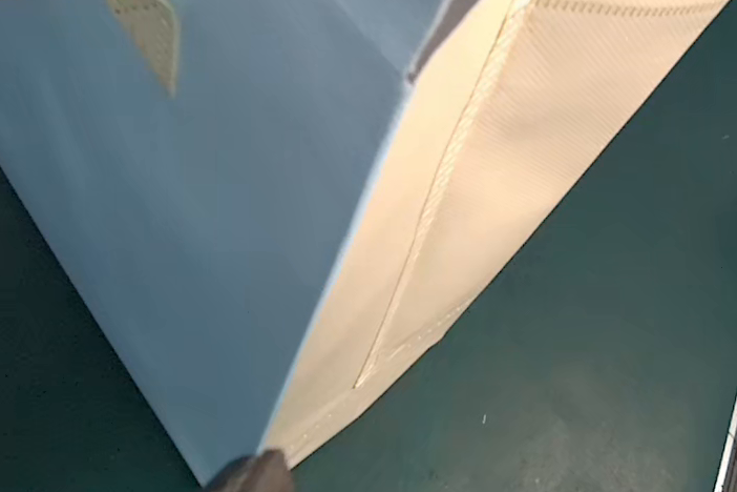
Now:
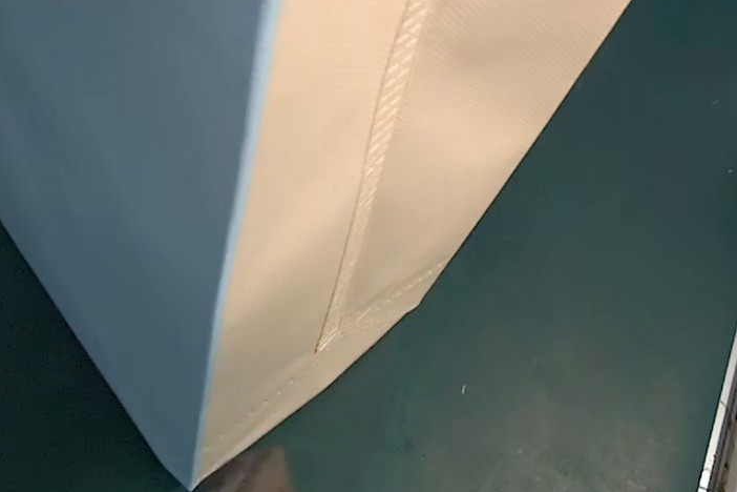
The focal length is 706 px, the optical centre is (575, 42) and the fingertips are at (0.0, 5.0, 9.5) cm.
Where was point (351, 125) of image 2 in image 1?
[414, 200]
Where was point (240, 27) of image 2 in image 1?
[357, 157]
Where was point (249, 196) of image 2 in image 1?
[336, 281]
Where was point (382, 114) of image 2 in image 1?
[437, 183]
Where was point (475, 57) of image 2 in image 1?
[521, 130]
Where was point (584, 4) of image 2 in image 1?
[622, 84]
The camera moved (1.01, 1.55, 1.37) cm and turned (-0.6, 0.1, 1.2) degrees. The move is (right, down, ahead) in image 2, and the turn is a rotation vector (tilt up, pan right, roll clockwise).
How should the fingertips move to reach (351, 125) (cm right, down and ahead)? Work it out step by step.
Match in image 1: (414, 200)
Lens distortion: small, but non-square pixels can throw off triangulation
Estimated depth ≈ 13.7 cm
Right of the camera = (x - centre x) × depth / focal length = (351 - 575) × 13.7 / 706 = -4.3 cm
Down from the camera = (y - centre y) × depth / focal length = (125 - 42) × 13.7 / 706 = 1.6 cm
From the fingertips = (right, down, depth) - fingertips = (-4.3, 1.6, 13.7) - (0.0, 5.0, 9.5) = (-4.3, -3.4, 4.2) cm
If I closed now, would that point be between the fingertips? no
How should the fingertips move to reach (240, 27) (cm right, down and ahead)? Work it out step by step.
Match in image 1: (357, 157)
Lens distortion: small, but non-square pixels can throw off triangulation
Estimated depth ≈ 10.2 cm
Right of the camera = (x - centre x) × depth / focal length = (240 - 575) × 10.2 / 706 = -4.8 cm
Down from the camera = (y - centre y) × depth / focal length = (27 - 42) × 10.2 / 706 = -0.2 cm
From the fingertips = (right, down, depth) - fingertips = (-4.8, -0.2, 10.2) - (0.0, 5.0, 9.5) = (-4.8, -5.2, 0.7) cm
If I closed now, would that point be between the fingertips? no
